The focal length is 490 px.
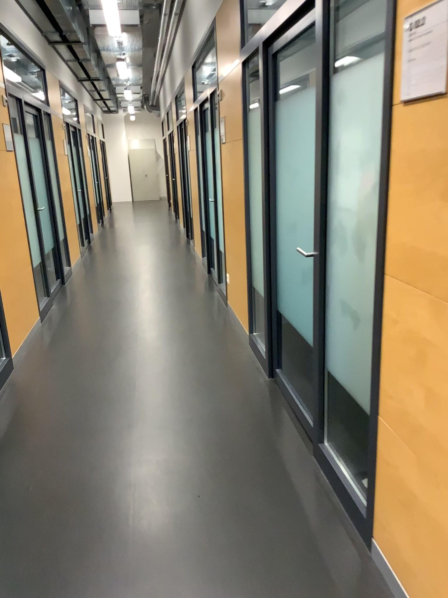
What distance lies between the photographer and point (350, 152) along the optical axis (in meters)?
1.85

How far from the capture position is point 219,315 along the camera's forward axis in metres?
4.67

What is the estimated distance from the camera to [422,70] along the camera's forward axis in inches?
48.9

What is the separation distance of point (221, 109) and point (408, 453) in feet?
10.7

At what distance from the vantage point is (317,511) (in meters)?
2.07

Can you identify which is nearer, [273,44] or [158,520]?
[158,520]

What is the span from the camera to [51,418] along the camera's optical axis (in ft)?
9.54

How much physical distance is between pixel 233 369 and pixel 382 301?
2.05 metres

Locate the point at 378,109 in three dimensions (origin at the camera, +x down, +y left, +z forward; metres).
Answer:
(-0.56, -0.47, 1.51)

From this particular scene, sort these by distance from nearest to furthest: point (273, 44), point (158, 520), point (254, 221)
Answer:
point (158, 520) → point (273, 44) → point (254, 221)

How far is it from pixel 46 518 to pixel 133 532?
39 centimetres

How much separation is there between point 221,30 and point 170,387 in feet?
9.09

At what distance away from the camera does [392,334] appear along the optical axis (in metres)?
1.53

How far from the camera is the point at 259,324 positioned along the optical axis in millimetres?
3449

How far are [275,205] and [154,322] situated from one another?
73.9 inches

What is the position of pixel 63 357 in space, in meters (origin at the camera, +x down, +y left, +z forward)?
(0.50, 1.23, 3.80)

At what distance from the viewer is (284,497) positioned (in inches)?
85.2

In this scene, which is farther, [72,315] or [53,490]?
[72,315]

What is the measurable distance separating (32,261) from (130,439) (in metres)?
2.59

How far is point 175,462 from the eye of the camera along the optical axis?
245 cm

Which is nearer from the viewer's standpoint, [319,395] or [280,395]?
[319,395]

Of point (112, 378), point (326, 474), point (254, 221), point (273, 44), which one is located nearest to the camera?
point (326, 474)

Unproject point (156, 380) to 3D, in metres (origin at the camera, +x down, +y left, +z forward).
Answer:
(0.60, 0.45, 3.35)
